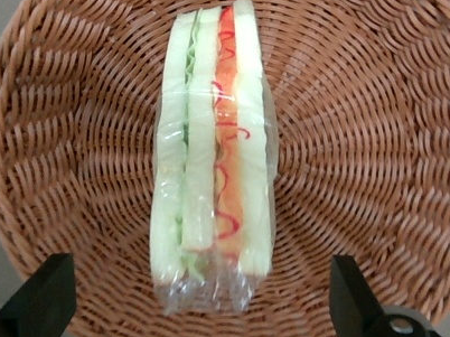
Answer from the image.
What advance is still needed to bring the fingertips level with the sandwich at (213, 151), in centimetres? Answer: 2.7 cm
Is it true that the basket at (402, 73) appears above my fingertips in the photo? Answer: yes
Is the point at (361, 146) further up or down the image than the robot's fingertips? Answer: up
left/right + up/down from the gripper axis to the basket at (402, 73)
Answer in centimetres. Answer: right by 11.4 cm, up by 6.5 cm
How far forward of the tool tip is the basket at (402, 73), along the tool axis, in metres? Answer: 0.116 m
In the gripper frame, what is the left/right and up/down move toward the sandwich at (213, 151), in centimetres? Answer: right by 0.2 cm, up by 3.7 cm
